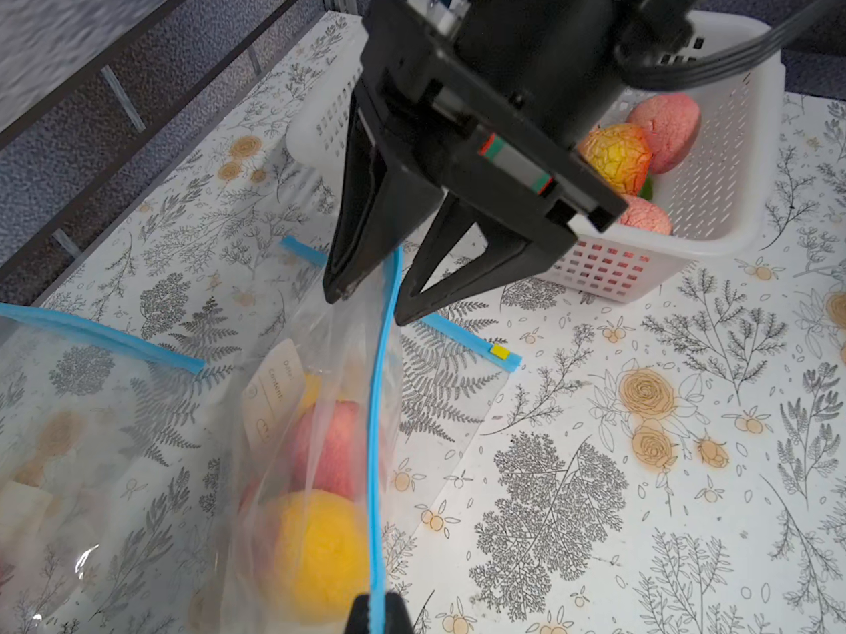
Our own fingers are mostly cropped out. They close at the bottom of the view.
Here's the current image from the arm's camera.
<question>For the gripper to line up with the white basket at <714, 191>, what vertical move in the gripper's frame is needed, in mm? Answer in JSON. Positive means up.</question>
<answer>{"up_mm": 40}</answer>
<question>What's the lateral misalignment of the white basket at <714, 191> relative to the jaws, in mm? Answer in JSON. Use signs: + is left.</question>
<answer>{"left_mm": -254}</answer>
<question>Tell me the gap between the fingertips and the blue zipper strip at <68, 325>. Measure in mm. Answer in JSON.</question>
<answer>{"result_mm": 430}</answer>
